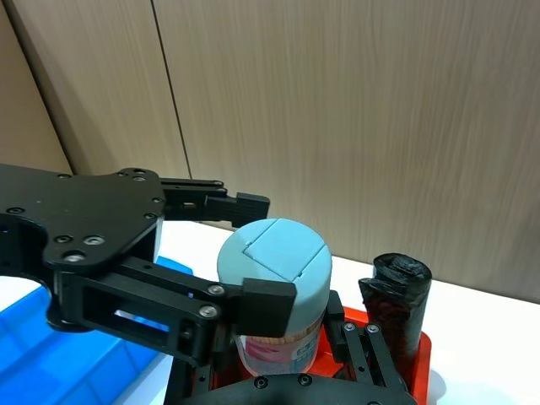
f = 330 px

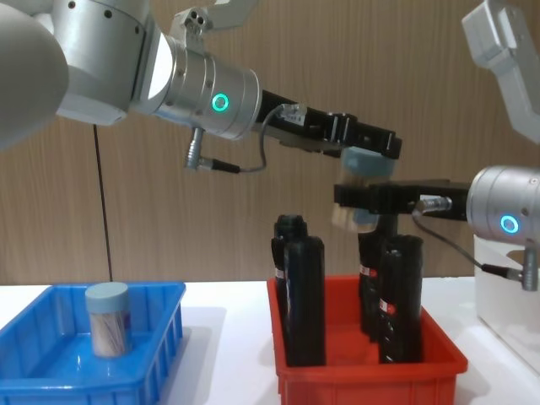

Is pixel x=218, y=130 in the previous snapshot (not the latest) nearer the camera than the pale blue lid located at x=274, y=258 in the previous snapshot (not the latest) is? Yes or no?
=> No
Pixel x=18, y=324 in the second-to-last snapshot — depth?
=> 41.0 centimetres
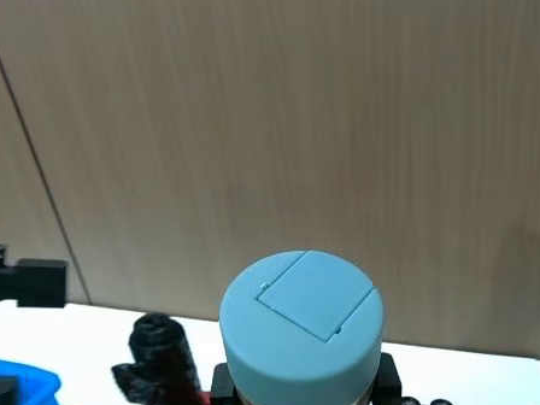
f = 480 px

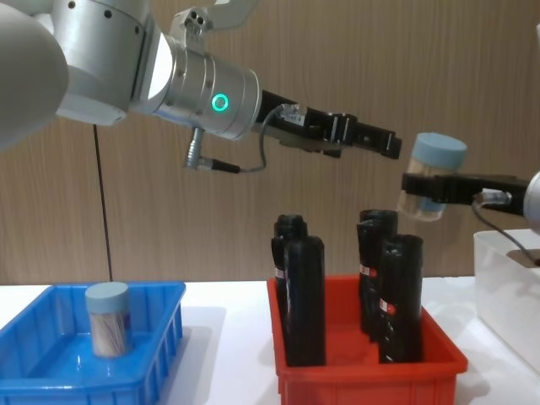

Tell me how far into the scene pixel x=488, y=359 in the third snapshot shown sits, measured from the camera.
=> 46.6 centimetres
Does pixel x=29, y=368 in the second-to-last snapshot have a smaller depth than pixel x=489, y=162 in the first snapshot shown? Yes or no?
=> No
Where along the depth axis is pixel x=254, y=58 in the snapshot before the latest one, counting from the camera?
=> 43.8 centimetres
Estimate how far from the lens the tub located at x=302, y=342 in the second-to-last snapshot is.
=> 12.2 centimetres
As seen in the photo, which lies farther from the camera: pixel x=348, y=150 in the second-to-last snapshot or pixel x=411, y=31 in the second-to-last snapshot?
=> Pixel x=348, y=150 in the second-to-last snapshot
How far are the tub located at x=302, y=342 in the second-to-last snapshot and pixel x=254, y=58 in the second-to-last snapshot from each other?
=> 35.8 centimetres
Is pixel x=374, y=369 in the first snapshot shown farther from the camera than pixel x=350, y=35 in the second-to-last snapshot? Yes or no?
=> No
